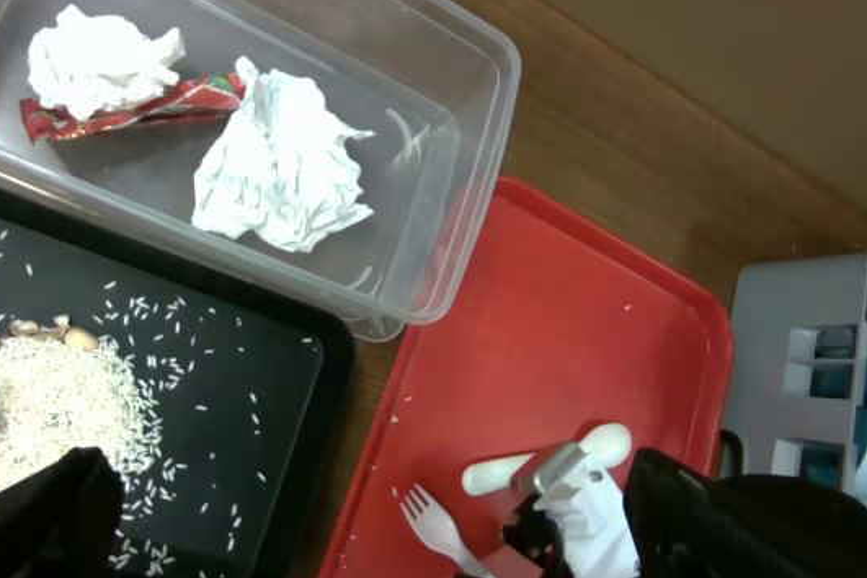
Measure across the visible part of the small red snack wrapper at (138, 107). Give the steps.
Physical span ≈ 12.3 cm
Edges: (23, 122), (242, 95)
Span in the image = sqrt((242 - 23)^2 + (122 - 95)^2) = 221 px
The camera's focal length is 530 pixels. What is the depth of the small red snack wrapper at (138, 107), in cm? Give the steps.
Depth = focal length * physical span / span in the image = 530 * 12.3 / 221 = 29.5 cm
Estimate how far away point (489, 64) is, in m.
0.328
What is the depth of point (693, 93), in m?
0.514
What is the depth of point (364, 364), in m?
0.365
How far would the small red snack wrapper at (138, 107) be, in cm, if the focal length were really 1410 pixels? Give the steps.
Depth = focal length * physical span / span in the image = 1410 * 12.3 / 221 = 78.5 cm
